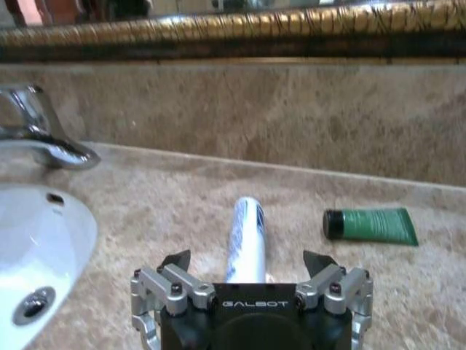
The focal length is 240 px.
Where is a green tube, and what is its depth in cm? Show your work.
Position in the image: (371, 224)
Edges: (323, 220), (414, 227)
Span in pixels = sqrt((414 - 323)^2 + (227 - 220)^2) = 91 px
Actual span: about 10.3 cm
Depth = focal length * actual span / span in pixels = 240 * 10.3 / 91 = 27.2 cm
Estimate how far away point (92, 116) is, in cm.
49.3
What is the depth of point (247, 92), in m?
0.374
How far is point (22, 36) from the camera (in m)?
0.464
